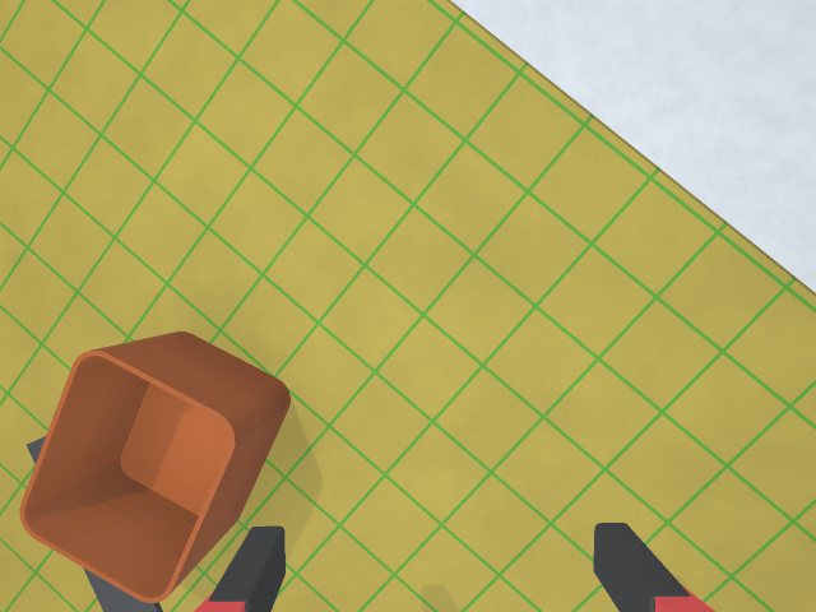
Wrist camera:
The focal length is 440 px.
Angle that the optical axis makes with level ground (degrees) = 81
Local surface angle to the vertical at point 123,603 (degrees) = 90
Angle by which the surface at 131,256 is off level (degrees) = 0
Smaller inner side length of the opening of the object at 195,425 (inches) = 2.7
